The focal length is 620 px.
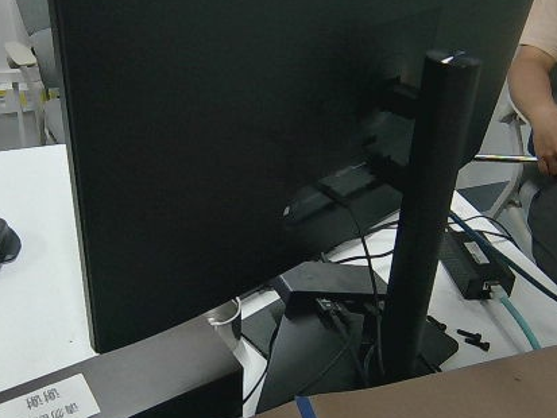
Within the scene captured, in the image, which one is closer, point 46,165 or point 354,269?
point 354,269

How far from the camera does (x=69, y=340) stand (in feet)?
2.163

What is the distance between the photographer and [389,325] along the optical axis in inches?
22.79

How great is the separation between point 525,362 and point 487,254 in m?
0.252

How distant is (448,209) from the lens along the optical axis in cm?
51.7

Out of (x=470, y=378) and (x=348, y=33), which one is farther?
(x=470, y=378)

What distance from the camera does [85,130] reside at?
35.7cm

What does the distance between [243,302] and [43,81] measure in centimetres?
151.3

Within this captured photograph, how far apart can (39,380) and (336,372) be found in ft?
0.891

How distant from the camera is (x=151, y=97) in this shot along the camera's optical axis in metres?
0.374

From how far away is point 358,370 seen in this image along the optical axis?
59.5cm

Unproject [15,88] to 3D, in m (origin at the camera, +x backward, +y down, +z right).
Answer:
(-2.110, -0.413, -0.900)

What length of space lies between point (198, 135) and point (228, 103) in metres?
0.029

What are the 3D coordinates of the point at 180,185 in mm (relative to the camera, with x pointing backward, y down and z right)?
(-425, -16, -68)

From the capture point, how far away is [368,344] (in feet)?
2.095

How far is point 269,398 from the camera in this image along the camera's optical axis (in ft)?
1.852

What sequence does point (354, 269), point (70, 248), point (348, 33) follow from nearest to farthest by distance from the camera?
point (348, 33), point (354, 269), point (70, 248)

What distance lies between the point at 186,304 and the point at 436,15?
31.0 cm

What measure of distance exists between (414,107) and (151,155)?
21.4cm

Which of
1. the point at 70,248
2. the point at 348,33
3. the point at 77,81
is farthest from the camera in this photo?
the point at 70,248

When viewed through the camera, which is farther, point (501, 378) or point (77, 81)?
point (501, 378)

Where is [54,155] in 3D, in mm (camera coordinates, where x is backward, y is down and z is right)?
(-989, -86, -360)

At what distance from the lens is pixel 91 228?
0.397 metres
